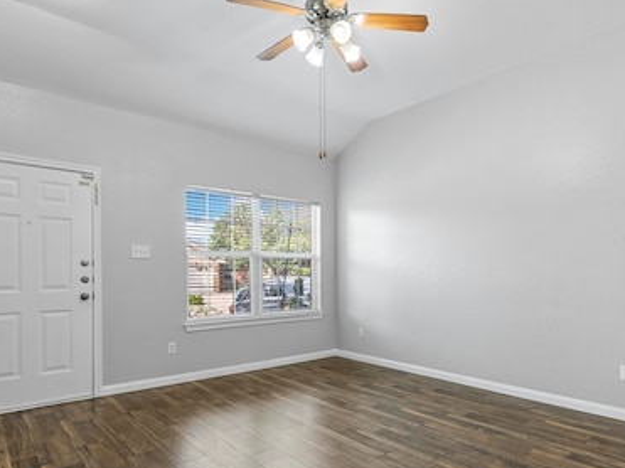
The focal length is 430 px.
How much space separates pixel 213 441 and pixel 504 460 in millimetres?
1820

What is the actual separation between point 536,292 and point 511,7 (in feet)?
7.07

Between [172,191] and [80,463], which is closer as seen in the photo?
[80,463]

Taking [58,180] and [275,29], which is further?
[58,180]

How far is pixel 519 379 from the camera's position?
3539 millimetres

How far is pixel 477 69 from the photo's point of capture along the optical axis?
388 centimetres

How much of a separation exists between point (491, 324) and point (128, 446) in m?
3.05

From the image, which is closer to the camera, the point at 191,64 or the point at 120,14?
the point at 120,14

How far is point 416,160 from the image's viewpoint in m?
4.63

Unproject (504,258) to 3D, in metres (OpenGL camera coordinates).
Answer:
(1.73, -0.23, -3.75)

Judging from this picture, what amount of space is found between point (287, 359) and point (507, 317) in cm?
257

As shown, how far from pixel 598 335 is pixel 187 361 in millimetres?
3708

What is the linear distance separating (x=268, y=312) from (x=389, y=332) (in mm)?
1431

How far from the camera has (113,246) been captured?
411 cm

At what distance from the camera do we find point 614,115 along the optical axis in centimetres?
313

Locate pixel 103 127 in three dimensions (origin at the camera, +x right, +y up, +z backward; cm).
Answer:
(-185, 93, -417)

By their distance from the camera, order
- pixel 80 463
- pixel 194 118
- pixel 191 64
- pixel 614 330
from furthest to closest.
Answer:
pixel 194 118, pixel 191 64, pixel 614 330, pixel 80 463

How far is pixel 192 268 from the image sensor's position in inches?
181

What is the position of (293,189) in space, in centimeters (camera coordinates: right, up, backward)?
(-20, 51, -535)

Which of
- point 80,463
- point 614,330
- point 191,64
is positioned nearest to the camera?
point 80,463

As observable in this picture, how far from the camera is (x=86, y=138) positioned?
13.4 feet

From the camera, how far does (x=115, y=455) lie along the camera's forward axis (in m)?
2.60

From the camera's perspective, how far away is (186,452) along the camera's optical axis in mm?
2626
